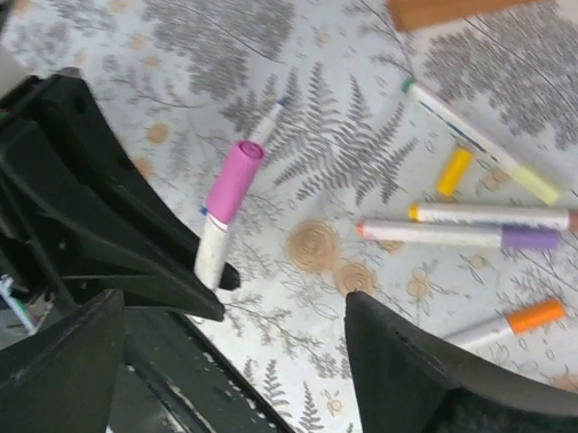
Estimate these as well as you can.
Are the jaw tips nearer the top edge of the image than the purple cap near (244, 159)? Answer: No.
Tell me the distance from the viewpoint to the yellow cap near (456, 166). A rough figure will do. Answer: 32 cm.
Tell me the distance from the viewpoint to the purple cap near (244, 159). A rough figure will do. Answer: 17 cm.
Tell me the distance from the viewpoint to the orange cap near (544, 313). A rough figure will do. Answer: 30 cm.
